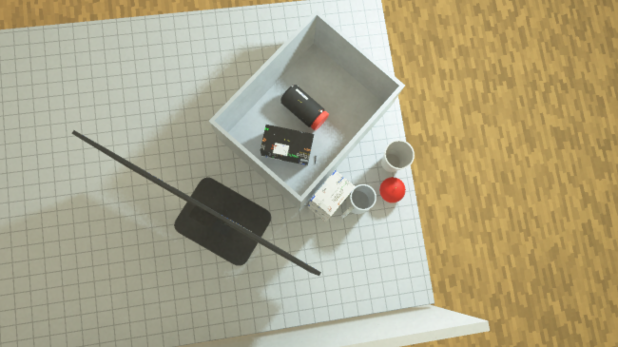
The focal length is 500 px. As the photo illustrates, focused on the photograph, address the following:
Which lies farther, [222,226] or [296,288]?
[296,288]

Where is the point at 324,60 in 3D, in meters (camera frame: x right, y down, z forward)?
(0.046, -0.327, 1.449)

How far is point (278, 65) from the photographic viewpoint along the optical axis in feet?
4.36

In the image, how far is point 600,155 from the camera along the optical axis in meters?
2.34

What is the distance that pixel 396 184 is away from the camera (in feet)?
4.36

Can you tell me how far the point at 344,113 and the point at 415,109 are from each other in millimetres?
1011

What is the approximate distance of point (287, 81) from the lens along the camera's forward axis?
1433 millimetres

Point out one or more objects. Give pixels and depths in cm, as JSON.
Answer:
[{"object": "monitor", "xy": [223, 203], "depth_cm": 135.5}, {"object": "jar", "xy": [304, 107], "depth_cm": 135.2}, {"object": "cup", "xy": [397, 156], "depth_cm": 140.2}, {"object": "mug", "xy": [359, 200], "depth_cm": 137.9}]

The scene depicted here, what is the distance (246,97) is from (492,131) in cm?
145.6

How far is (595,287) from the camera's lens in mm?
2225

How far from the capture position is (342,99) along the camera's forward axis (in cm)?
143.0

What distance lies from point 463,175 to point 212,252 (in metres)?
1.38

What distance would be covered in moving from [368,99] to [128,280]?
81.8cm

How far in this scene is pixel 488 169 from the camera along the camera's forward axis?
2304 mm

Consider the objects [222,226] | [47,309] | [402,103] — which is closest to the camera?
[222,226]

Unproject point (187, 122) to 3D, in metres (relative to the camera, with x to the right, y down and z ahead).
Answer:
(-0.335, -0.142, 1.402)

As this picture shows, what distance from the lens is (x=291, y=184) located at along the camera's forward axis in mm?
1379

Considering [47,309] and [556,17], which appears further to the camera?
[556,17]
